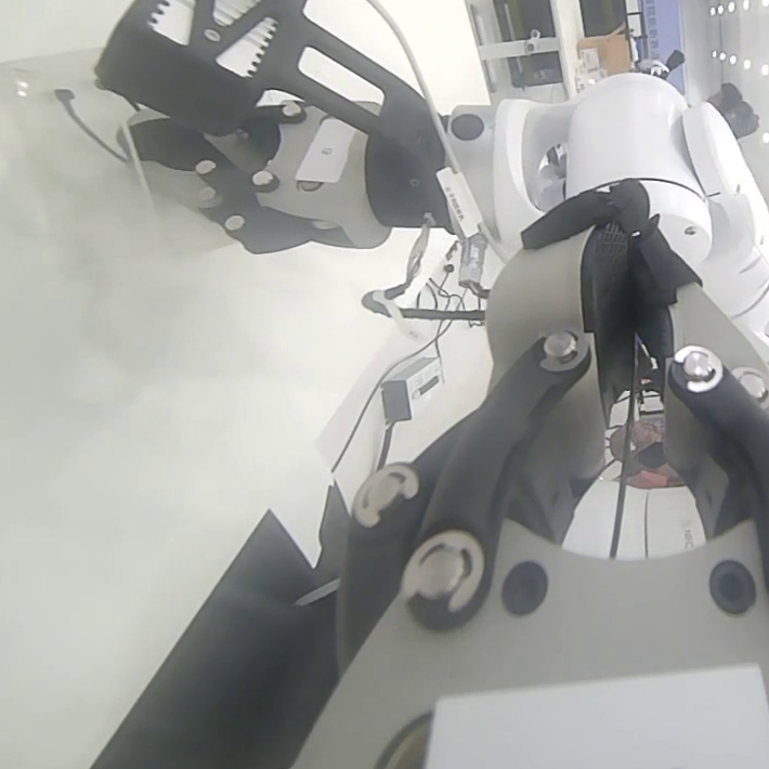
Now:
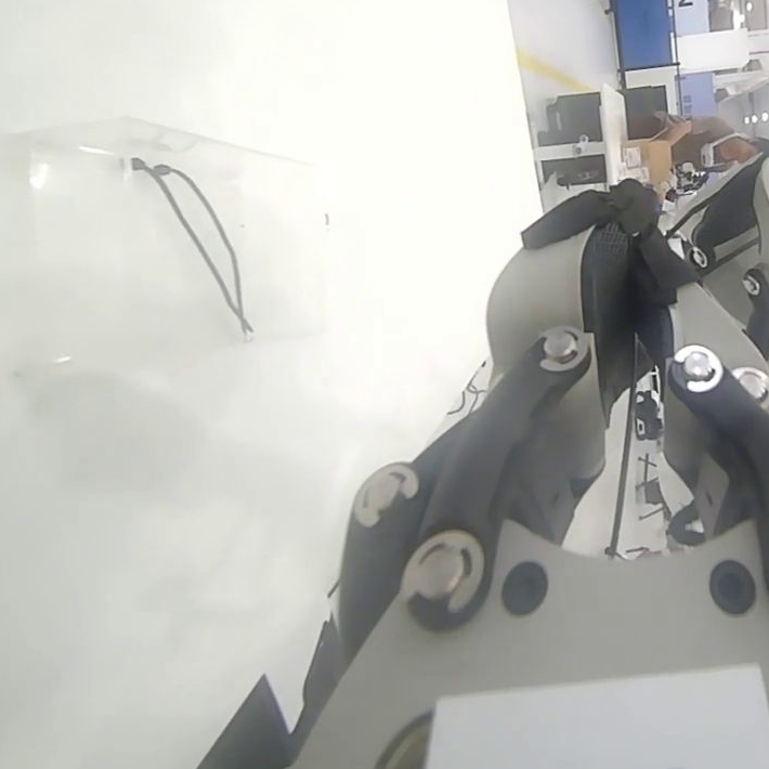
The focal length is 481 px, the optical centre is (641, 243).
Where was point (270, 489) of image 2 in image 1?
[253, 369]
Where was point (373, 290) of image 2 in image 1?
hidden
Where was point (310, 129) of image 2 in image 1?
hidden
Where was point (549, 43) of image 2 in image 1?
out of view
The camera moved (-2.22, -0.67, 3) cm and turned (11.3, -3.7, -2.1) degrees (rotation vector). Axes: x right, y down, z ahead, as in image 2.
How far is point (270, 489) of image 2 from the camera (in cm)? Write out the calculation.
Match in image 1: (253, 369)
Lens distortion: small
Without the rotation = (253, 369) rotated by (-11.3, 3.7, 2.1) degrees = (271, 453)
Shift in y = 453 - 489 = -36 px
Pixels from centre = 453 - 243 = 210 px
Depth = (focal length * move down - pixels from centre * move ahead) / shift = (481 * (-0.67) - 210 * 3) / (-36) = (-322.27 - 630) / (-36) = -952.27 / (-36) = 26.5 cm
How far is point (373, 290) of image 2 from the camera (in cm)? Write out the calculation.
Match in image 1: hidden, so can't triangulate
Depth by eye ~ 37.6 cm
